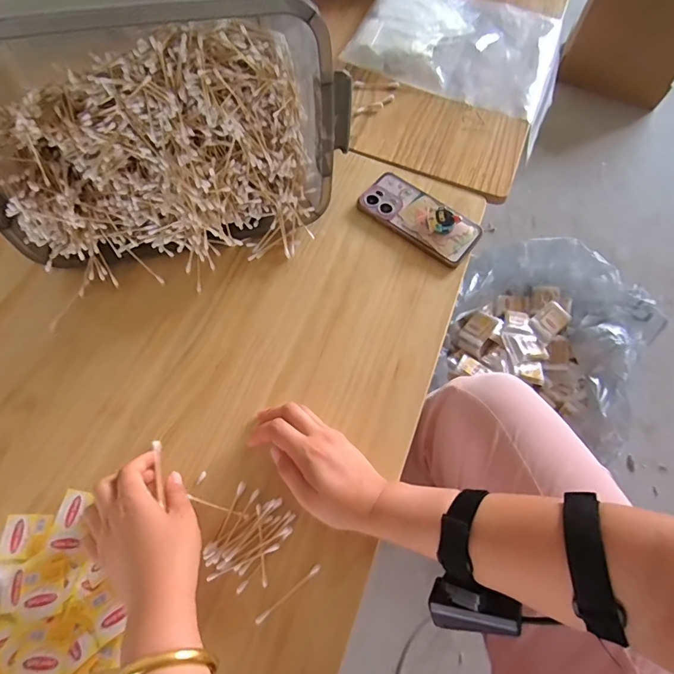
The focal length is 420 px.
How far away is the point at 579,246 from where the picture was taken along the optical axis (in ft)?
3.16

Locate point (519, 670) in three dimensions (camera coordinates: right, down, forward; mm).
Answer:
(165, 302, 384)

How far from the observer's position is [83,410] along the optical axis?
0.46 metres

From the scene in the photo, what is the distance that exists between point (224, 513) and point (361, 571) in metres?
0.14

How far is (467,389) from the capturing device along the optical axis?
0.48m

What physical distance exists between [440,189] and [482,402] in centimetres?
31.0

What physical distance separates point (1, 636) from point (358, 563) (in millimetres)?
317

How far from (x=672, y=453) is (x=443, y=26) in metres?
1.06

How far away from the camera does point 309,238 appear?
551mm

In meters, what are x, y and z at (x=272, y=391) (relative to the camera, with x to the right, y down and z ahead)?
(-0.072, 0.061, 0.473)

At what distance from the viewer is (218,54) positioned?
46.3 centimetres

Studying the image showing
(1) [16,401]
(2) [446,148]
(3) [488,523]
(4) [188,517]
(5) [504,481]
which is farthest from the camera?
(2) [446,148]

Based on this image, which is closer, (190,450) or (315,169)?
(190,450)

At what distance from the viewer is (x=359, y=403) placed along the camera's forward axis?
1.553ft

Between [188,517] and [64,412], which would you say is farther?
[64,412]

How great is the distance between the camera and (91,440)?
1.465ft

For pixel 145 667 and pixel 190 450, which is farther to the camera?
pixel 190 450

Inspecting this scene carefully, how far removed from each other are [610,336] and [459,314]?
1.009 feet

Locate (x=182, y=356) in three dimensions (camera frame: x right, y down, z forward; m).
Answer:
(-0.177, 0.022, 0.487)

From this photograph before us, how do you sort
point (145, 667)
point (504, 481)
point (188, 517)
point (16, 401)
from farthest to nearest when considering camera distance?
point (16, 401) > point (504, 481) > point (188, 517) > point (145, 667)

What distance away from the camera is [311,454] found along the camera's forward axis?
38.4 centimetres

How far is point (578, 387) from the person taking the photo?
0.99 m

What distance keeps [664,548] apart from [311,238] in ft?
1.47
